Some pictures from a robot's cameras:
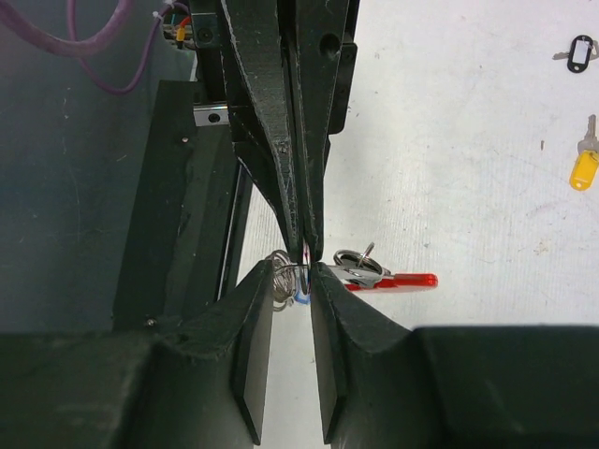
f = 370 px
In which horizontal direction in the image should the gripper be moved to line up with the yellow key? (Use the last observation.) Right
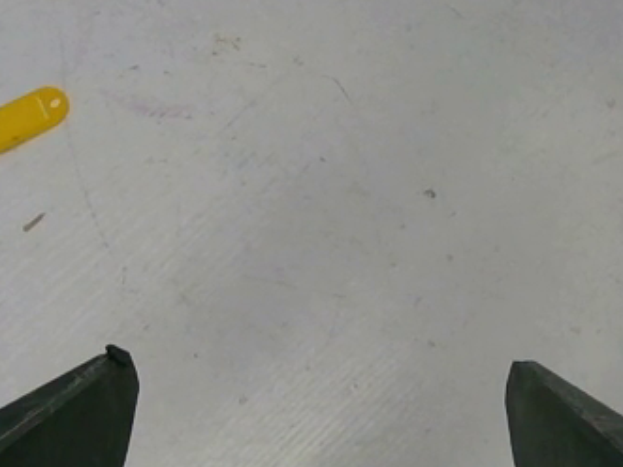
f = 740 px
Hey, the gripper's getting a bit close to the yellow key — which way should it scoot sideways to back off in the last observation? Right
